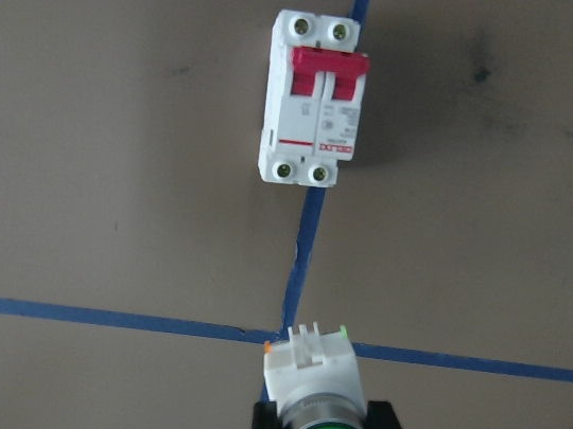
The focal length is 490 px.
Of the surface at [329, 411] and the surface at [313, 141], the surface at [329, 411] is higher.
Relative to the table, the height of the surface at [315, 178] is 42 mm.
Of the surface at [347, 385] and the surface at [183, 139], the surface at [347, 385] is higher.
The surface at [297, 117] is 66 mm above the table.
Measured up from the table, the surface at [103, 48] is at 0 mm.
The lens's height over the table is 280 mm.
